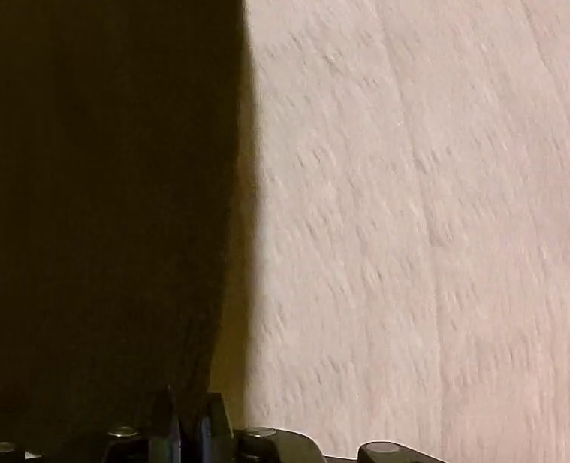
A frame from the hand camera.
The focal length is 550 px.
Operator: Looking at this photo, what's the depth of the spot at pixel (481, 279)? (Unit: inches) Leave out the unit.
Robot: 6.2
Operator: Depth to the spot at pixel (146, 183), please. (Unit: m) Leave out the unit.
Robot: 0.163
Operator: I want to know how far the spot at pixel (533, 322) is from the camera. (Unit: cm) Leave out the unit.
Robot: 15.0
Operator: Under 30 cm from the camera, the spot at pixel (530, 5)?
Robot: Yes
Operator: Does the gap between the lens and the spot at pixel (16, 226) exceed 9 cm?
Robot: Yes
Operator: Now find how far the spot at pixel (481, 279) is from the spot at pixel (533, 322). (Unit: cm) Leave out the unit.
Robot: 2.0
